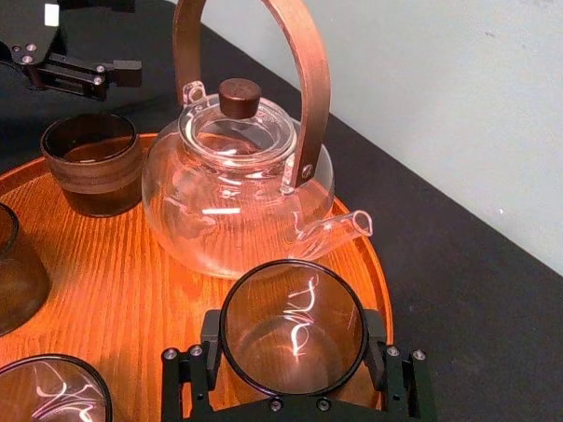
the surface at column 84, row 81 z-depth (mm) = 248
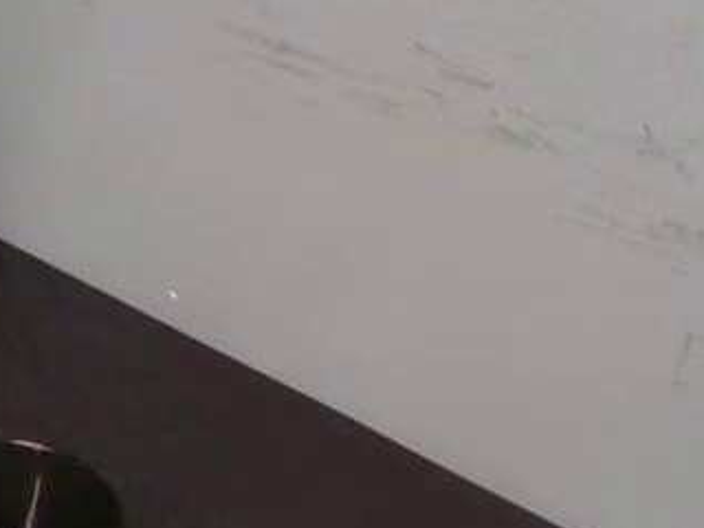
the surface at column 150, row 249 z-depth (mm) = 485
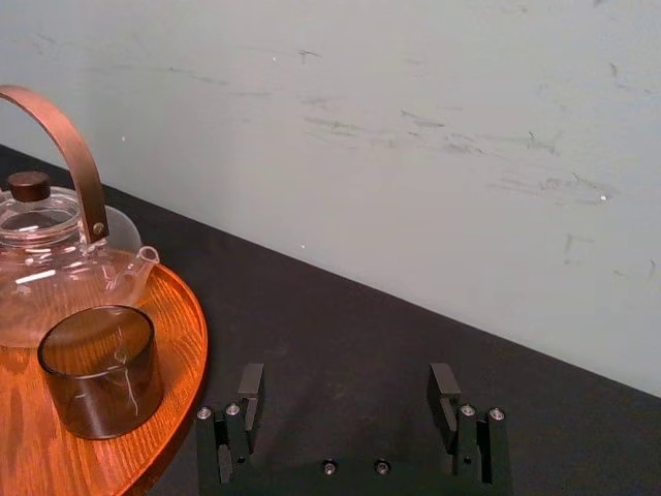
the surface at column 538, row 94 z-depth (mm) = 307
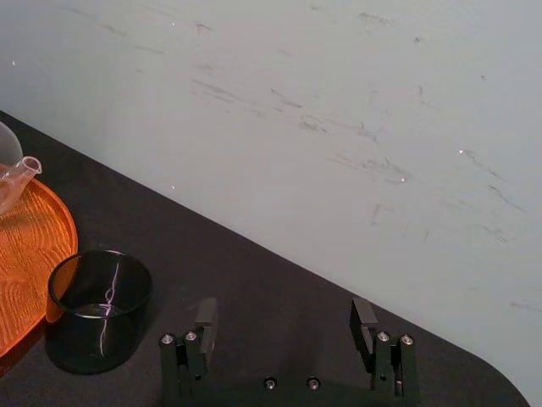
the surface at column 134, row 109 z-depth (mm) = 439
